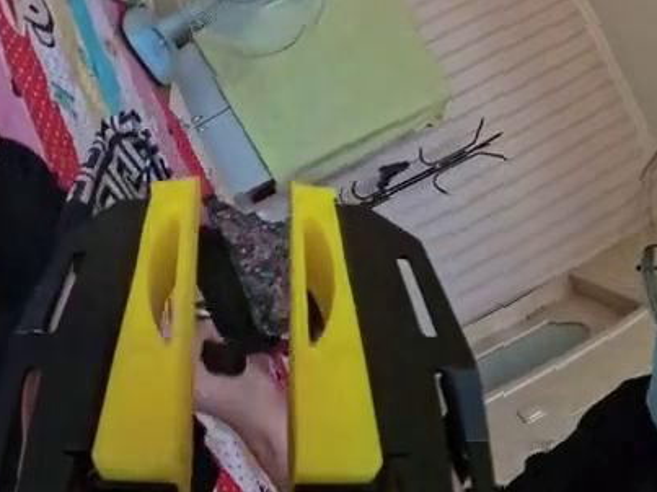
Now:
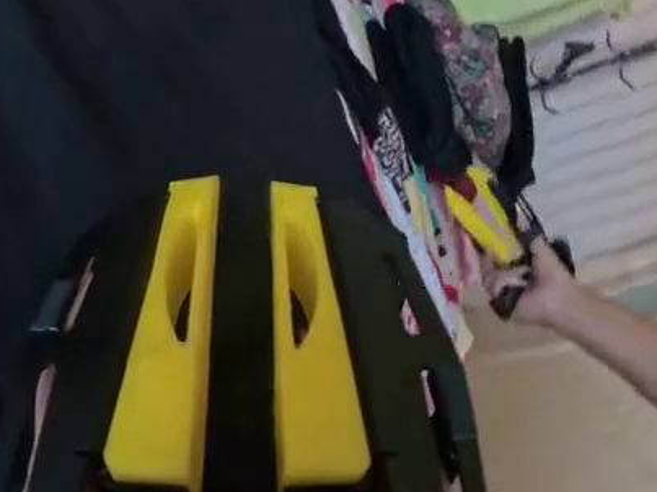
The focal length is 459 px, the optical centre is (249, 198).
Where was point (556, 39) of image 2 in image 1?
[373, 163]
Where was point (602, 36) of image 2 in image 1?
[415, 153]
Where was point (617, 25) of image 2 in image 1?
[429, 138]
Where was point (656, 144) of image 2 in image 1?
[477, 235]
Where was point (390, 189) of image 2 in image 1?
hidden
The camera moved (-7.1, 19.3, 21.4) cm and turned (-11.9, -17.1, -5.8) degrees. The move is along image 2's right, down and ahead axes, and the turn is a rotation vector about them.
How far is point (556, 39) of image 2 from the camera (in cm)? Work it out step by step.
Same point in image 1: (373, 163)
Lens distortion: too large to triangulate
Depth by eye ≈ 178.1 cm
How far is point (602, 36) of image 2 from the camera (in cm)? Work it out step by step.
Same point in image 1: (415, 153)
Lens distortion: too large to triangulate
Depth by eye ≈ 169.9 cm
